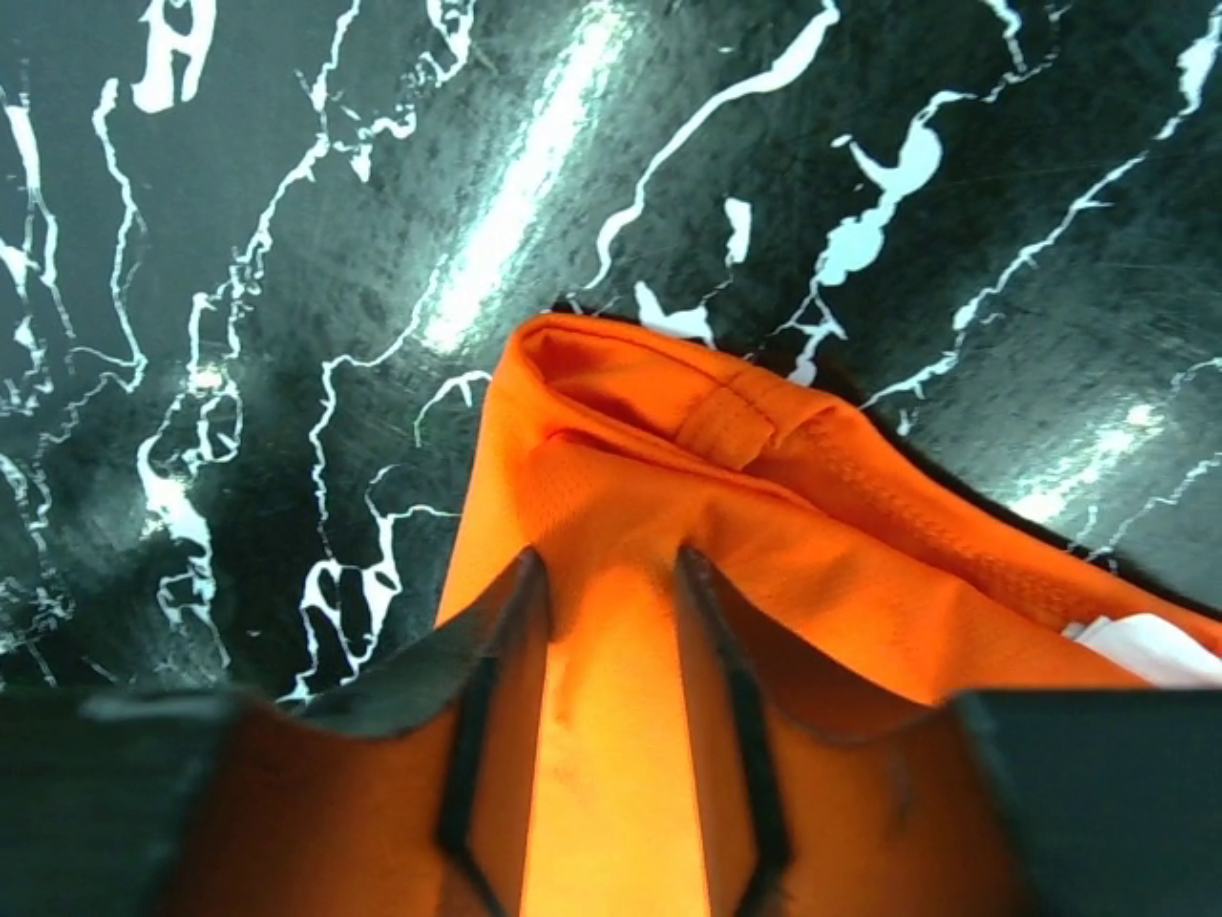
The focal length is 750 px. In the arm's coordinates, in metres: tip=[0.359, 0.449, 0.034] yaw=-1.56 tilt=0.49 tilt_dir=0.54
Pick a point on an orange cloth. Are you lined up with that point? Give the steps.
Orange cloth: pixel (634, 444)
Where the gripper would land: (609, 564)
Error right in the image ≈ 0.004 m
Error up in the image ≈ 0.023 m
Image right, in the arm's axes = (cos(yaw), sin(yaw)) = (cos(-1.56), sin(-1.56)) = (0.011, -1.000)
Image up, in the arm's axes = (-sin(yaw), cos(yaw)) = (1.000, 0.011)
Move = error right × image right + error up × image up = 0.004 × (0.011, -1.000) + 0.023 × (1.000, 0.011) = (0.023, -0.004) m
Goal = tip + move = (0.359, 0.449) + (0.023, -0.004) = (0.382, 0.445) m
Length of the move = √(0.023² + (-0.004)²) = 0.023 m
Lined up (within 0.02 m)? 0.023 ≥ 0.02, so no
